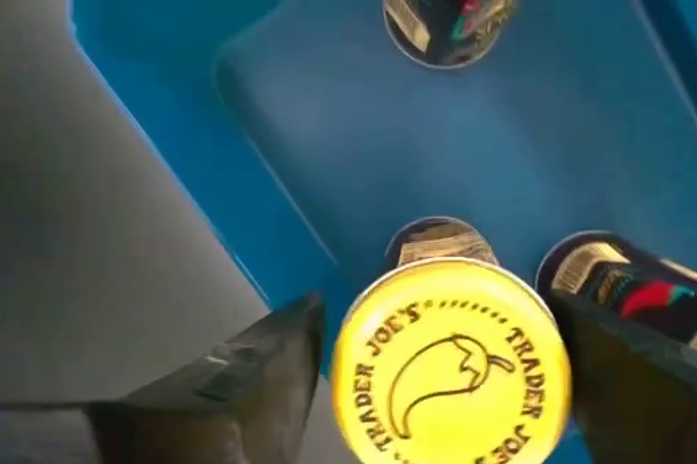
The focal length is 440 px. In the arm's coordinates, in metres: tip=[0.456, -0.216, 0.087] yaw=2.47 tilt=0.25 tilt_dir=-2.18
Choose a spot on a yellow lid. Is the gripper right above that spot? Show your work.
Yellow lid: pixel (451, 376)
Spot straight below the gripper: (446, 314)
Gap right in the picture ≈ -0.001 m
Gap up in the picture ≈ -0.006 m
Picture right, in the arm's axes = (cos(yaw), sin(yaw)) = (cos(2.47), sin(2.47)) = (-0.783, 0.622)
Picture up, in the arm's axes = (-sin(yaw), cos(yaw)) = (-0.622, -0.783)
Move = gap right × picture right + gap up × picture up = -0.001 × (-0.783, 0.622) + (-0.006) × (-0.622, -0.783) = (0.005, 0.004) m
Target = tip + move = (0.456, -0.216) + (0.005, 0.004) = (0.461, -0.212) m
Length of the move = √(0.005² + 0.004²) = 0.006 m
Lined up (within 0.02 m)? 0.006 < 0.02, so yes
